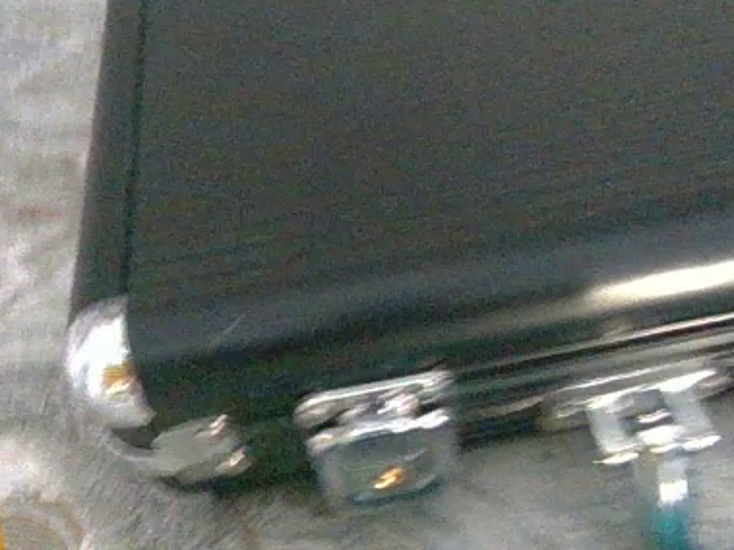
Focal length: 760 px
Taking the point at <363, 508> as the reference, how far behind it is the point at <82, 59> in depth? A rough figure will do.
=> Approx. 13 cm.
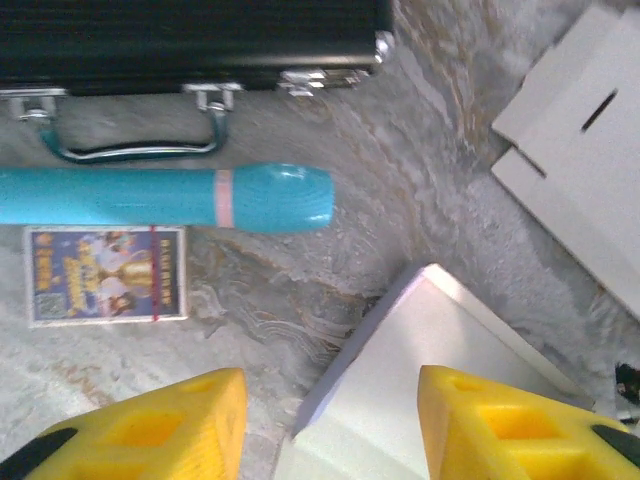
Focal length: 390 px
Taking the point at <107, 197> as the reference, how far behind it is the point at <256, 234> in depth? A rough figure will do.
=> Approx. 5 cm.
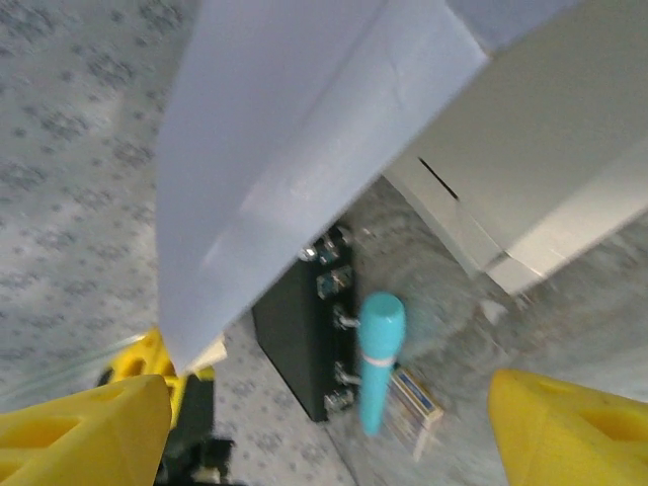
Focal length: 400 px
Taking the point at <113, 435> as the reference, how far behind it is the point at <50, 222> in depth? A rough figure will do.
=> Approx. 47 cm.
